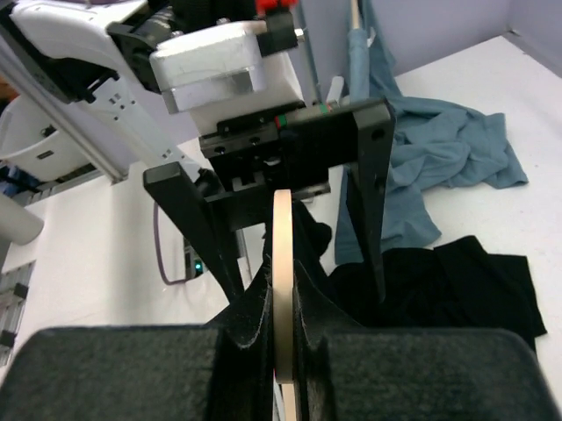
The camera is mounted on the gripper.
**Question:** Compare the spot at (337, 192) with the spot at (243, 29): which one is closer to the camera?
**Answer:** spot at (243, 29)

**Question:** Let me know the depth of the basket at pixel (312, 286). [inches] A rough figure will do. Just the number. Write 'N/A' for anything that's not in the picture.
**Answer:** N/A

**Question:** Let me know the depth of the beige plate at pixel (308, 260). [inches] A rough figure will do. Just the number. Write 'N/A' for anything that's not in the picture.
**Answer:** N/A

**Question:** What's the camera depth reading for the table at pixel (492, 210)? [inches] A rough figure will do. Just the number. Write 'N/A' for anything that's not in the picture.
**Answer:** 22

